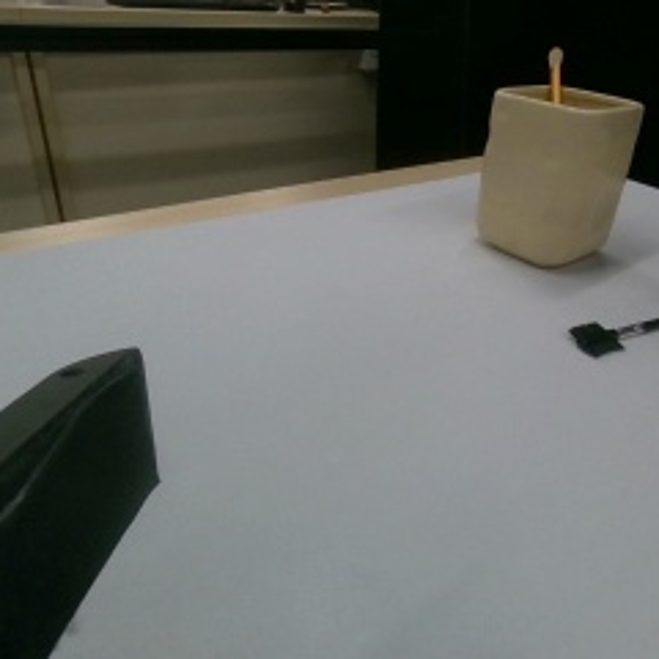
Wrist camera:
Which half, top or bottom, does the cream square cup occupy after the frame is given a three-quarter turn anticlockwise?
bottom

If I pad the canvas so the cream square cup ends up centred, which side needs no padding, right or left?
left

